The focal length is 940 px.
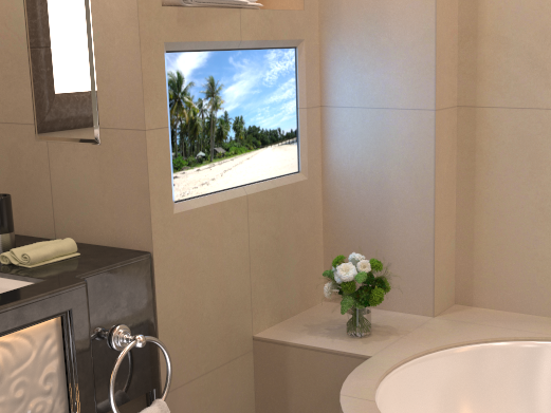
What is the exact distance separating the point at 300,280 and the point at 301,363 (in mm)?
334

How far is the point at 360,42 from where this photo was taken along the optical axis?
8.79 feet

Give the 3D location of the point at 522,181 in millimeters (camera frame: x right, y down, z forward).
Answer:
(704, -73, 2625)

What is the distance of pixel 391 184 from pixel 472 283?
396 millimetres

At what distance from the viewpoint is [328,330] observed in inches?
103

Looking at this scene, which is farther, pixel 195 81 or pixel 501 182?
pixel 501 182

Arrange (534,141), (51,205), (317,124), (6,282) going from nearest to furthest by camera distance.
(6,282)
(51,205)
(534,141)
(317,124)

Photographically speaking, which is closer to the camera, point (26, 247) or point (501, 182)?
point (26, 247)

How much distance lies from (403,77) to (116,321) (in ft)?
3.49

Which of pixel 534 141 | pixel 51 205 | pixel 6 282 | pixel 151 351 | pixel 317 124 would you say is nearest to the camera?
pixel 6 282

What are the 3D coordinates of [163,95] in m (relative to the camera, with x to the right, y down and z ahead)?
(-0.26, -0.25, 2.21)

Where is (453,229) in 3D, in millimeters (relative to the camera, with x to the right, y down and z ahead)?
(528, 68, 2754)

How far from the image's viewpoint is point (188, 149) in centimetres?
233

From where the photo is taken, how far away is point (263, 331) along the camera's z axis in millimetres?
2623

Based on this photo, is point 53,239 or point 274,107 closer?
point 53,239

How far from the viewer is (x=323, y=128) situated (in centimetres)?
280

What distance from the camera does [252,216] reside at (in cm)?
254

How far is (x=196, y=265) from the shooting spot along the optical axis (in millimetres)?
2356

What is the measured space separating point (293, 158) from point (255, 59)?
0.33 meters

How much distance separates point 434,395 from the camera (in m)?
2.41

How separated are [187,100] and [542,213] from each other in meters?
1.05

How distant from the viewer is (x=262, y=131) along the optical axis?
2588mm

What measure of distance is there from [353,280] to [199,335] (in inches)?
17.3
